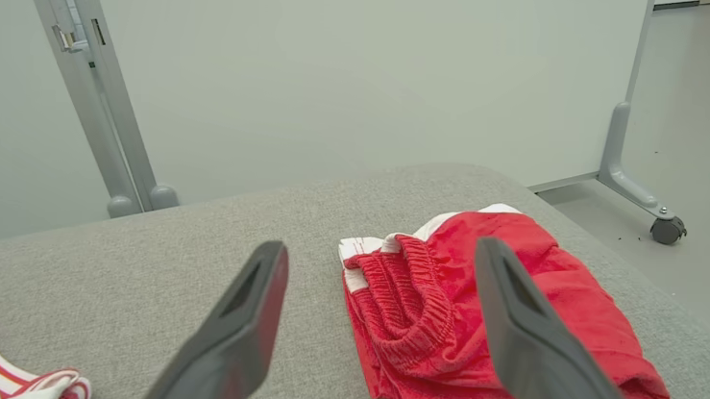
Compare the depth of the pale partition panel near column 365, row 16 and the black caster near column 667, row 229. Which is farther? the black caster
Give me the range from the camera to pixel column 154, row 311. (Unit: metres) 0.305 m
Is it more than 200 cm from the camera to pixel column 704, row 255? nope
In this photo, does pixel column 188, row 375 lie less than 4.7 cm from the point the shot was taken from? nope
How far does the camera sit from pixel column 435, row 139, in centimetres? 84.6 cm
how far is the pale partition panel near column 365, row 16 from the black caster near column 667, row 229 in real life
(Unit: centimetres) 72.1 cm
